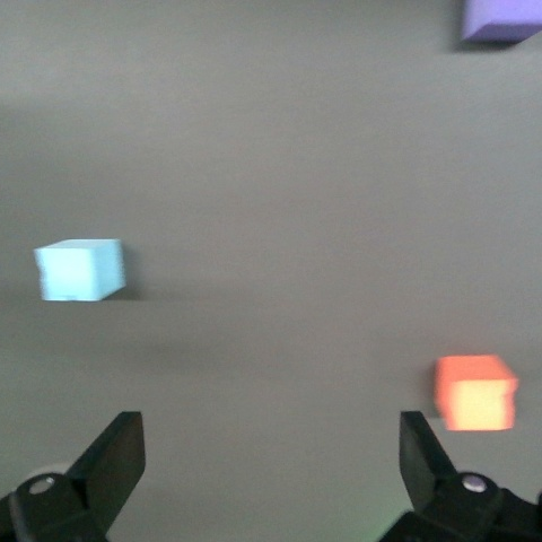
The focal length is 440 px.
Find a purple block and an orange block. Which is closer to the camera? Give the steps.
Purple block: at (509, 17), depth: about 39.3 cm
Orange block: at (475, 392), depth: about 48.1 cm
Compare the depths: 39.3 < 48.1
Answer: purple block
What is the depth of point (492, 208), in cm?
48.8
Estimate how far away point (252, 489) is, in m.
0.605
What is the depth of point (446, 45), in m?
0.450
